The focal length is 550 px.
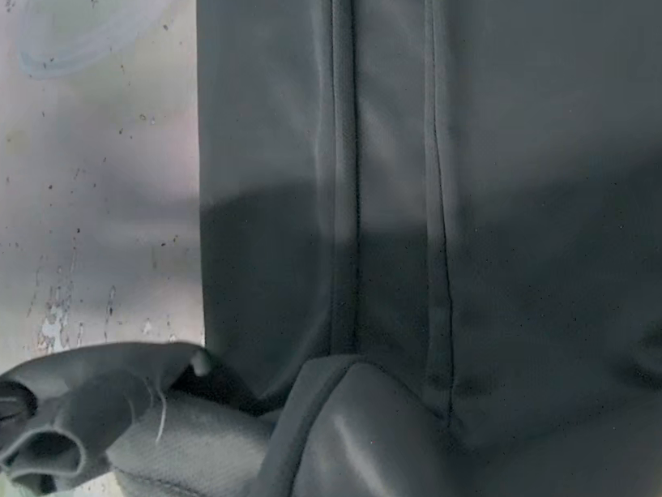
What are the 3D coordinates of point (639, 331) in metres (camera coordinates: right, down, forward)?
(0.101, 0.025, 0.161)

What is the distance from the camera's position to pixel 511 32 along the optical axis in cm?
18.6

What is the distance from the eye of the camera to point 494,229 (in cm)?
18.9

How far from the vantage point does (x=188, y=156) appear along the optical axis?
0.321 metres

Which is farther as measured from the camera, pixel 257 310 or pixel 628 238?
pixel 257 310

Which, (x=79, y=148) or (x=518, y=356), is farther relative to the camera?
(x=79, y=148)

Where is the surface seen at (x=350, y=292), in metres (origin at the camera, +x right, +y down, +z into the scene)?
(0.010, 0.017, 0.230)

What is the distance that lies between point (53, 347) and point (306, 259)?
24.4 cm

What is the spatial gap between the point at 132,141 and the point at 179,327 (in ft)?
0.348

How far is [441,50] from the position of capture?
199 mm

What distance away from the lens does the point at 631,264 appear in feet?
0.535

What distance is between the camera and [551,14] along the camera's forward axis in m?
0.179

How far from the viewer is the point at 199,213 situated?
29.3 cm

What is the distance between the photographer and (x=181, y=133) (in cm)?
32.5

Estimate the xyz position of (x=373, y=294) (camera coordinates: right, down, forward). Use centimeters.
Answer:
(1.9, 1.8, 22.6)

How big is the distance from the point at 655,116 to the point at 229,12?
0.646 feet

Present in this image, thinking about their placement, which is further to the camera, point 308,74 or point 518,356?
point 308,74

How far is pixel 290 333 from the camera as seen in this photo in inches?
9.76

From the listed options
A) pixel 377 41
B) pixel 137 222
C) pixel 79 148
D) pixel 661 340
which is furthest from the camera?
pixel 79 148

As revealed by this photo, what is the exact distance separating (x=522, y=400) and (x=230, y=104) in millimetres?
182

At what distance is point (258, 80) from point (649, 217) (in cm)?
17.7

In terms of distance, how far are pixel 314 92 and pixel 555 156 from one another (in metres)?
0.107

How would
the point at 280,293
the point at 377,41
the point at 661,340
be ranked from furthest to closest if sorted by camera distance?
the point at 280,293, the point at 377,41, the point at 661,340
